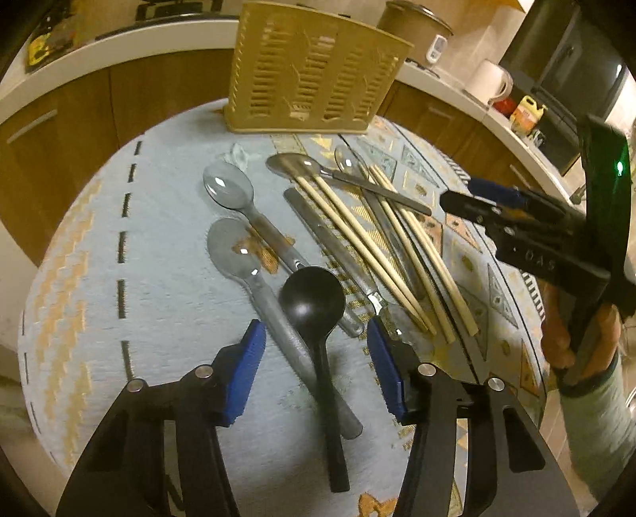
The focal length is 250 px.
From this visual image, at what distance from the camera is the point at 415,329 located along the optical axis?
165 mm

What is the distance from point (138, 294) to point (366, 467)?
0.18 meters

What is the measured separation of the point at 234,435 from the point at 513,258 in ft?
0.61

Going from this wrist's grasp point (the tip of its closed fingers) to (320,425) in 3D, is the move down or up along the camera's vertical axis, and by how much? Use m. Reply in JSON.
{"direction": "down", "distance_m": 0.058}

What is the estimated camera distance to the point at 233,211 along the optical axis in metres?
0.17

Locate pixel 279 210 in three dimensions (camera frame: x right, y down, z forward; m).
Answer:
(-0.029, -0.041, 0.185)

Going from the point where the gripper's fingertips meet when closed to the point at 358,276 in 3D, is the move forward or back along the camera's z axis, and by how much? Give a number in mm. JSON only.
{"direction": "forward", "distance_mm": 41}

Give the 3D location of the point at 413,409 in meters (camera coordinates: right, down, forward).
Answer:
(0.030, 0.047, 0.064)

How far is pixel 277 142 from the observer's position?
0.23m

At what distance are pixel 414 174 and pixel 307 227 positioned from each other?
18.0 cm

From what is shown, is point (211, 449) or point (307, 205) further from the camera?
point (307, 205)

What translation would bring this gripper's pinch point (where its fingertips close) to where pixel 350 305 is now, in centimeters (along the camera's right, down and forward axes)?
(2.2, -0.7, 3.0)

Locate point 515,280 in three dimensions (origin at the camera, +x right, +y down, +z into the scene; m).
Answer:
(0.260, 0.022, 0.244)

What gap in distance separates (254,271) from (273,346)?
49mm

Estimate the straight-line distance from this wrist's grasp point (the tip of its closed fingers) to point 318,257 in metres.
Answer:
0.06

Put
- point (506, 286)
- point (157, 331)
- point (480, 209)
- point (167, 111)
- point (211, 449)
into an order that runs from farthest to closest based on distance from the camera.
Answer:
point (167, 111) → point (506, 286) → point (480, 209) → point (157, 331) → point (211, 449)

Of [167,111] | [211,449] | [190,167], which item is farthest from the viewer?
[167,111]

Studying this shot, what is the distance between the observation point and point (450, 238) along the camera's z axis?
23.4 cm

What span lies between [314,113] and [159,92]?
0.27m

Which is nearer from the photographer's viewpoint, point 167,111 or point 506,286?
point 506,286

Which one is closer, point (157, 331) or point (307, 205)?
point (157, 331)

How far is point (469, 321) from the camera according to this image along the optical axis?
0.18 metres

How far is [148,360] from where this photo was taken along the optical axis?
107mm

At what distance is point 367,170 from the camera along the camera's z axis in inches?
9.67

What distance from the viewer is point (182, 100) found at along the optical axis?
294 mm

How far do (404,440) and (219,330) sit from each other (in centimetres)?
13.7

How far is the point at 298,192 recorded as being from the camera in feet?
0.66
